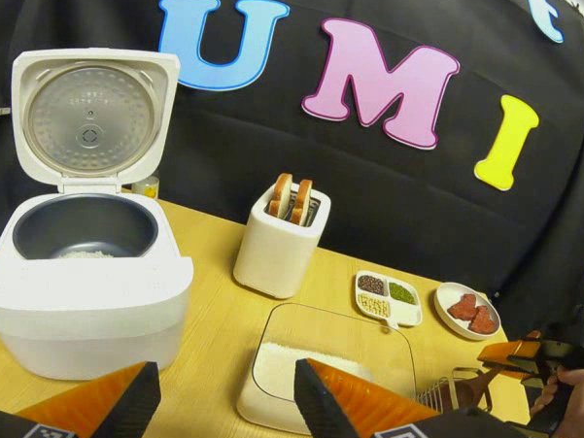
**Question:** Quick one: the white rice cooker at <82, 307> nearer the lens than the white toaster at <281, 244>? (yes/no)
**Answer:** Yes.

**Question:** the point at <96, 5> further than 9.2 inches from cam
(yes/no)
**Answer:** Yes.

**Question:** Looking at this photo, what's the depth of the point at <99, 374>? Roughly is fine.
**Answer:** It's 10 inches away.

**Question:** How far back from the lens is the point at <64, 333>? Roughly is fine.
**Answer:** Its depth is about 8 inches.

